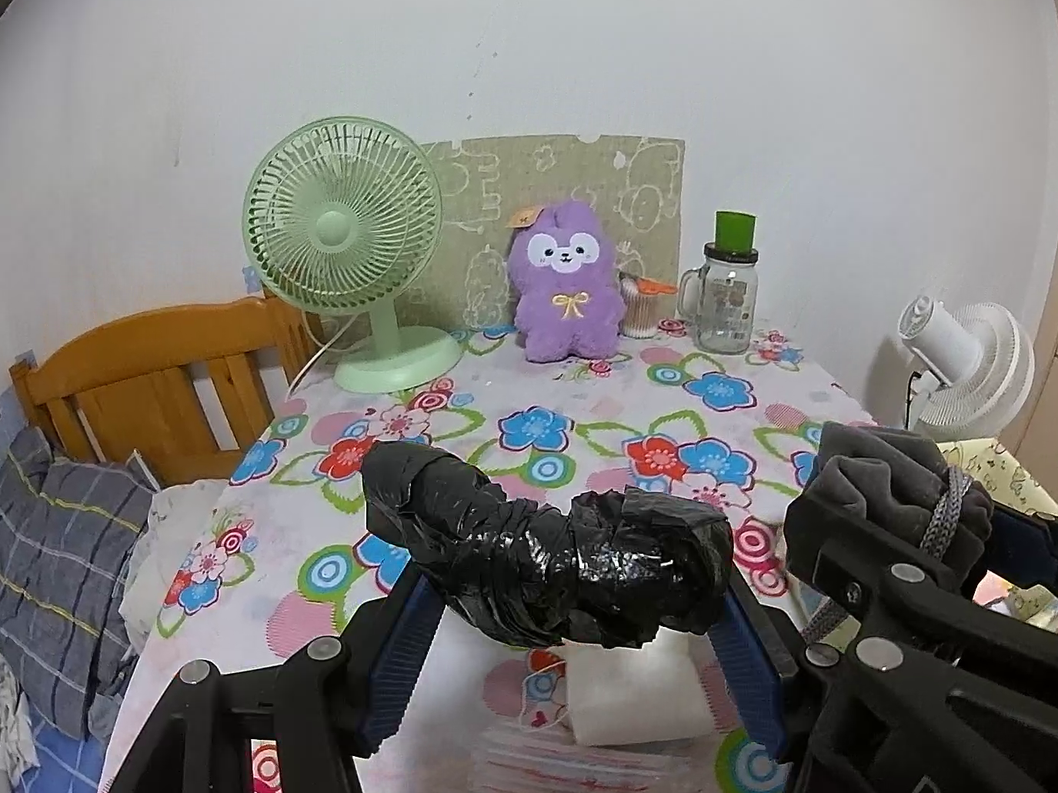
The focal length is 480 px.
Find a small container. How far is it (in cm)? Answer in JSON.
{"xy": [716, 300], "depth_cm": 57.3}
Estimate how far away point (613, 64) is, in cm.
50.1
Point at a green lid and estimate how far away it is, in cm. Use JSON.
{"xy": [733, 228], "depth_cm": 52.6}
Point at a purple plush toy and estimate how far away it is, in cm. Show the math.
Pixel: (562, 262)
Opposite edges: (516, 288), (616, 275)
Size in the image = sqrt((616 - 516)^2 + (288 - 275)^2) = 101 px
Actual size ≈ 12.8 cm
Distance from the camera = focal length * actual size / size in the image = 480 * 12.8 / 101 = 60.8 cm
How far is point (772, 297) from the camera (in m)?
0.717
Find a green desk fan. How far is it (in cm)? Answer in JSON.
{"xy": [344, 203], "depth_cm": 37.5}
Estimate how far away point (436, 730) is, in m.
0.219
